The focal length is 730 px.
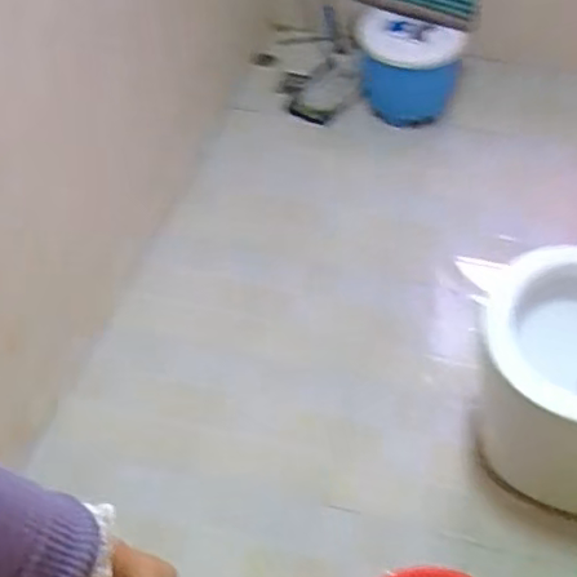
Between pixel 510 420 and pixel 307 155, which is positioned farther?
pixel 307 155

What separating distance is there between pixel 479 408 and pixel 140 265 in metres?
0.896

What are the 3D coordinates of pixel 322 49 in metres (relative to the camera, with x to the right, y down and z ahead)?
(0.116, -0.760, 2.406)

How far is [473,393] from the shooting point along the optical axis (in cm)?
160.9

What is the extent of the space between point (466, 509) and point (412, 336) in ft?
1.565

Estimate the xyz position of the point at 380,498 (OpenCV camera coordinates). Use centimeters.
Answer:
(19.1, 43.7, 148.6)

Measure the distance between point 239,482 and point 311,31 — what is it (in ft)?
4.816

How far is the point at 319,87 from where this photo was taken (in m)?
2.283

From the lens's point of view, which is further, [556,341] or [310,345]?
[310,345]

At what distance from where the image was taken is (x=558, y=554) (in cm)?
132.3

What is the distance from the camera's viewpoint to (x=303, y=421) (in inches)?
64.13

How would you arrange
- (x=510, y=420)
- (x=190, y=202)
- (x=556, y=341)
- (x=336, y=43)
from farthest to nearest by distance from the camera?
(x=336, y=43) > (x=190, y=202) > (x=510, y=420) > (x=556, y=341)

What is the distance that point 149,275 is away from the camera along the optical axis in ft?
6.110

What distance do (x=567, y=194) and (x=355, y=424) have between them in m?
0.921

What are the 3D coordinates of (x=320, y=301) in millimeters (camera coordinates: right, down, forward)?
(85, 35, 1839)

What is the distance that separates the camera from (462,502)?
143.8 centimetres

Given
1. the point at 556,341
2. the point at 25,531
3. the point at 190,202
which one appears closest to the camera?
the point at 25,531

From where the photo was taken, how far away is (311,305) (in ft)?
6.007

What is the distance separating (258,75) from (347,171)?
50.7cm

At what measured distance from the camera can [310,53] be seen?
7.987ft

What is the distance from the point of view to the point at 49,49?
4.497ft

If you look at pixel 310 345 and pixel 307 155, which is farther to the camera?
pixel 307 155

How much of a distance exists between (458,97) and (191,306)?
1.057 metres
